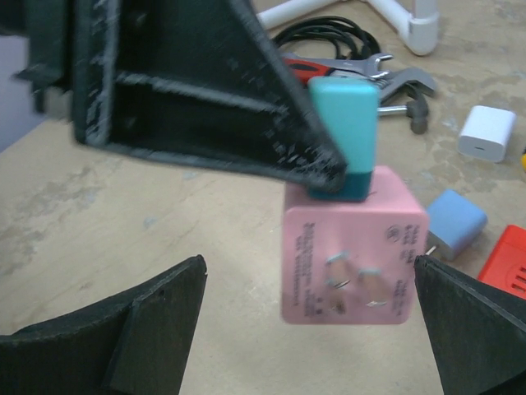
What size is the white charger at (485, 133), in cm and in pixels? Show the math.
Physical size ≈ 4.9 cm
Endpoints: (478, 158), (493, 108)
Apparent size = √((493 - 478)² + (158 - 108)²) = 52 px
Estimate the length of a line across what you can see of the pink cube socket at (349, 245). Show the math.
Physical size ≈ 5.7 cm
Endpoints: (283, 245), (424, 245)
Apparent size = 424 - 283 = 141 px
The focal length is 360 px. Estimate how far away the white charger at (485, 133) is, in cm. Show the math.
Distance = focal length × physical size / apparent size = 360 × 4.9 / 52 = 33.9 cm
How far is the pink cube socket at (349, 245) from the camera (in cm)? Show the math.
Distance = focal length × physical size / apparent size = 360 × 5.7 / 141 = 14.6 cm
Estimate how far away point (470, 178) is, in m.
0.330
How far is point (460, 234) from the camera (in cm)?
27.5
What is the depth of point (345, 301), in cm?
15.1
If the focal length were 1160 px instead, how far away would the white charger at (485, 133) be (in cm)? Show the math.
Distance = focal length × physical size / apparent size = 1160 × 4.9 / 52 = 109.3 cm
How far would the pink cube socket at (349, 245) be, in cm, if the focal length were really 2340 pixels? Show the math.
Distance = focal length × physical size / apparent size = 2340 × 5.7 / 141 = 94.6 cm
